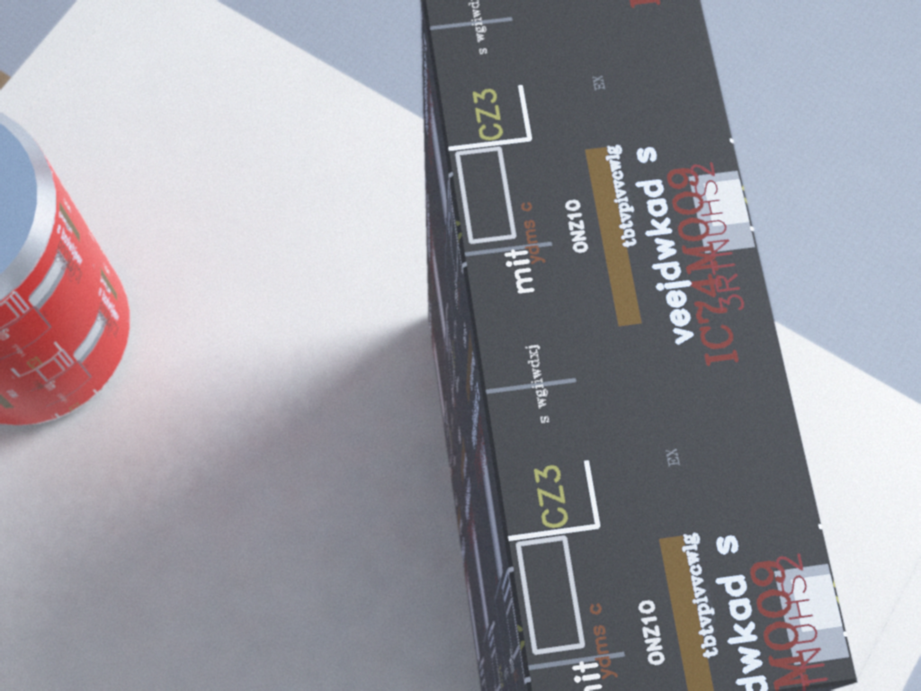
Along the viewing direction, how far away is the surface at 245,5 in centimetres? Reply in plain English.
Answer:
The z-distance from the camera to the surface at 245,5 is 189.5cm.
Depth-wise, which is further back, the surface at 532,229 or the surface at 337,236? Reply in plain English.
Answer:
Of the surface at 532,229 and the surface at 337,236, the more remote from the camera is the surface at 337,236.
What's the distance to the surface at 114,650 from the camera position in centimetres? Reply in plain English.
Answer:
In camera coordinates, the surface at 114,650 has a depth of 45.7cm.
What's the distance from my viewpoint to the surface at 213,450 in centimetres? Reply in plain English.
Answer:
The z-distance from the camera to the surface at 213,450 is 48.0cm.
What's the z-distance of the surface at 603,620 from the camera in centimetres? Reply in plain English.
Answer:
The surface at 603,620 appears at a camera distance of 25.3cm.
Depth to the surface at 869,24, please. I need it in centimetres. Reply in plain English.
Answer:
From where the picture was taken, the surface at 869,24 is about 190.0cm away.
